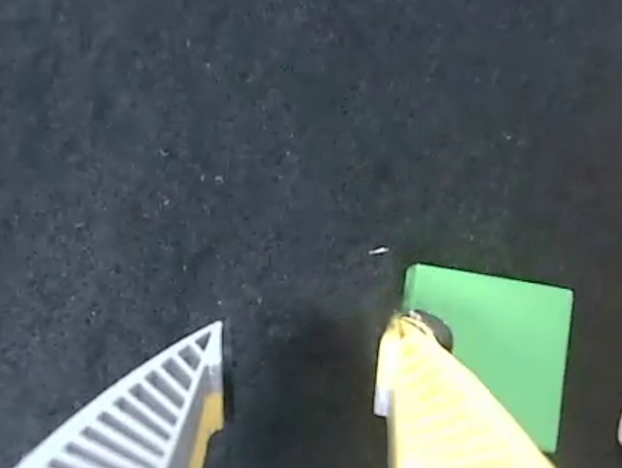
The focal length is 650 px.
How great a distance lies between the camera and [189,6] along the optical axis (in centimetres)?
16.0

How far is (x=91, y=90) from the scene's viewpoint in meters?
0.155

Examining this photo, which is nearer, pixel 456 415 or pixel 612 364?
pixel 456 415

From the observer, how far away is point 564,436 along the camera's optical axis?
0.150 m

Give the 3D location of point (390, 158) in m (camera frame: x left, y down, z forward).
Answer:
(-0.019, -0.018, 0.157)

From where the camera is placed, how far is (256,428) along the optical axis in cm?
14.6

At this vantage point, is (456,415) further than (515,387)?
No

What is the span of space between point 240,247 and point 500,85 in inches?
2.89

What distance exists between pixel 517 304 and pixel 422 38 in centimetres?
6.7

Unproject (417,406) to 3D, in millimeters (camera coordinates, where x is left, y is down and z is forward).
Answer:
(-17, 28, 109)

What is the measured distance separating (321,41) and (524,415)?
97 millimetres

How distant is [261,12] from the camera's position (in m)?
0.161

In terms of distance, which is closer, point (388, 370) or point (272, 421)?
point (388, 370)

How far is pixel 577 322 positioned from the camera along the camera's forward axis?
0.508 feet

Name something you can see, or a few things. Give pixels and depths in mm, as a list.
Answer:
- green square [500,338]: 143 mm

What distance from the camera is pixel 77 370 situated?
0.145 m

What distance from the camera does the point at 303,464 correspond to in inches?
5.73
